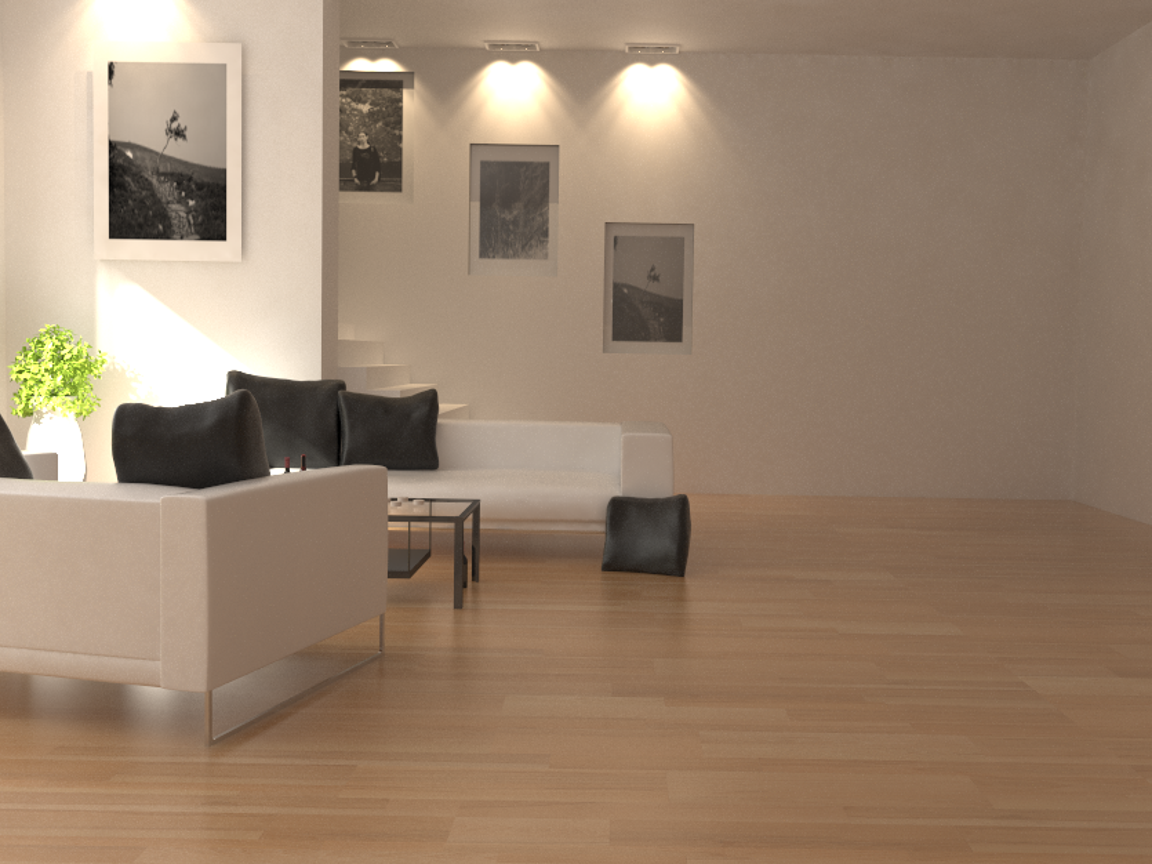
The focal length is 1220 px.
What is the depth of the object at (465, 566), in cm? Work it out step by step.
Edges: (463, 548), (463, 589)
Real size ≈ 20.9 cm
Apparent size = 589 − 548 = 41 px
Distance from the camera = focal length × real size ÷ apparent size = 1220 × 20.9 ÷ 41 = 621.9 cm
